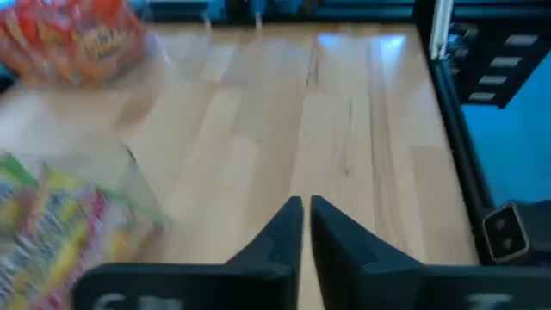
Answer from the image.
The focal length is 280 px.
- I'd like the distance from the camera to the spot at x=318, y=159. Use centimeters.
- 35.3 centimeters
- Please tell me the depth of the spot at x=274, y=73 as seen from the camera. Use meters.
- 0.465 meters
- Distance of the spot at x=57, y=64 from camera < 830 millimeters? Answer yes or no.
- Yes
